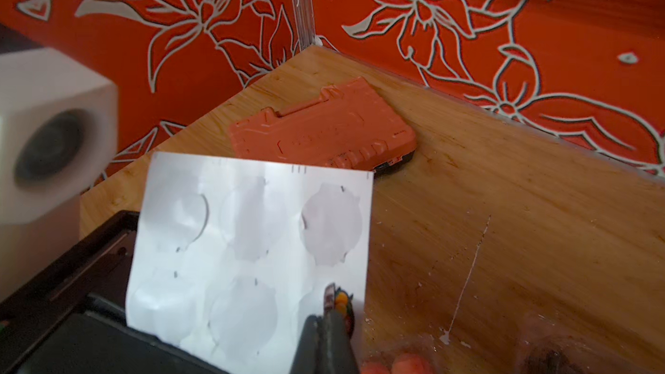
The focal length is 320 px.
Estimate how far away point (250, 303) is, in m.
0.095
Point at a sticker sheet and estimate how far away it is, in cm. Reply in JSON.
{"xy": [254, 233], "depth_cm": 9.6}
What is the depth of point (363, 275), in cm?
9.2
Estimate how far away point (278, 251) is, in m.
0.095
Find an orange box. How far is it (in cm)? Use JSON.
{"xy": [345, 129], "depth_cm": 51.1}
